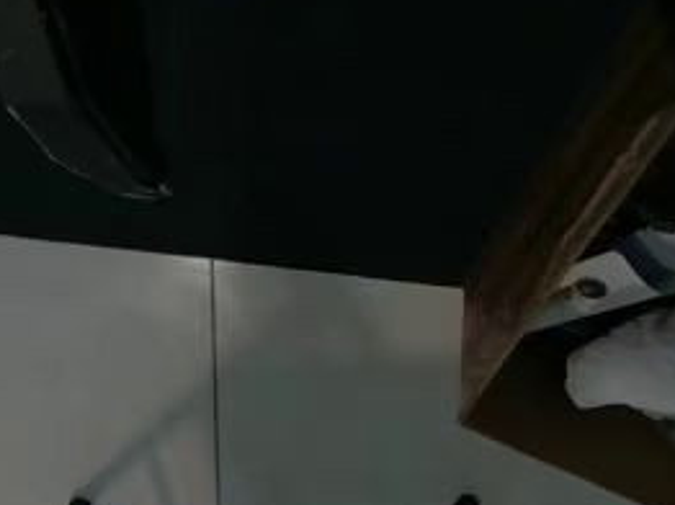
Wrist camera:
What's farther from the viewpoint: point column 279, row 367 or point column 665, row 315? point column 279, row 367
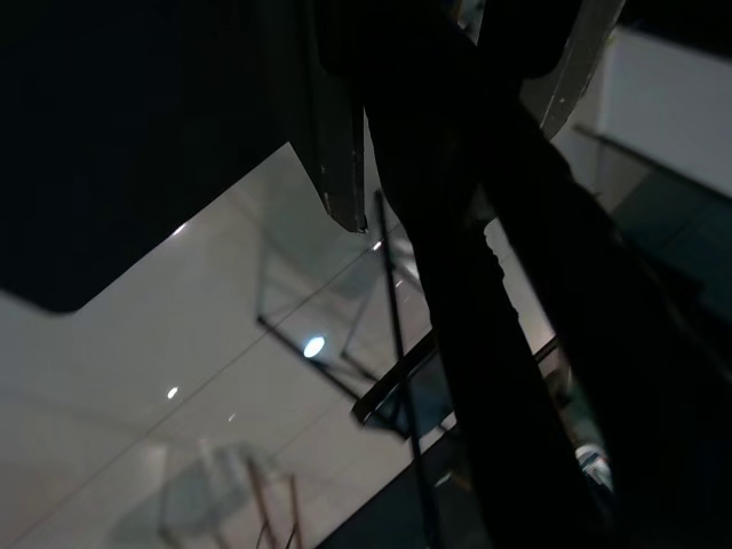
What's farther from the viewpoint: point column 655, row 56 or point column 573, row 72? point column 655, row 56
